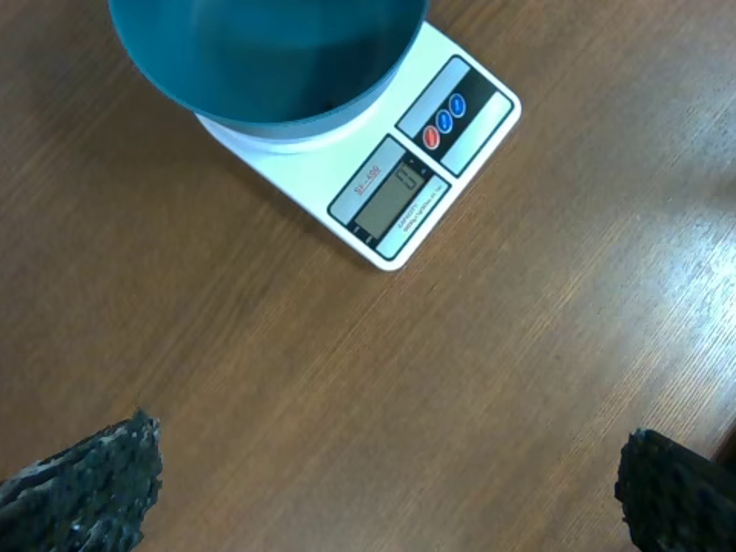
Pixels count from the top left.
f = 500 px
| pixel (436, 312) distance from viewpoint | 341 mm. |
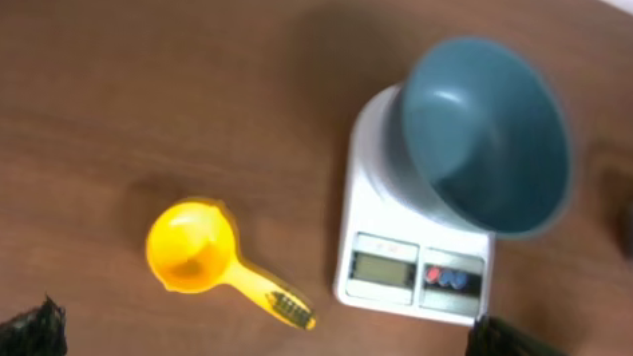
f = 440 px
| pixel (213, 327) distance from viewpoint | 333 mm. |
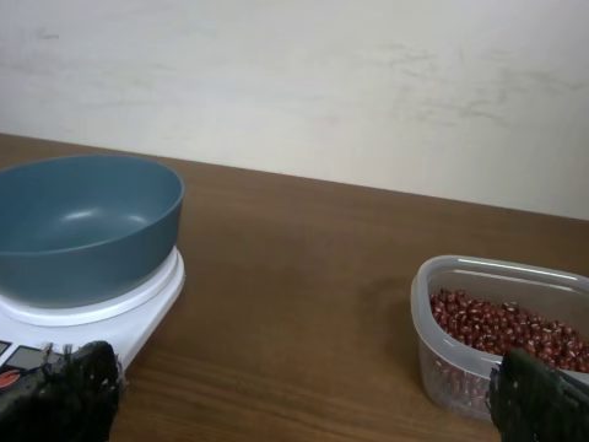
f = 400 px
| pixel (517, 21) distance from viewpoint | 478 mm. |
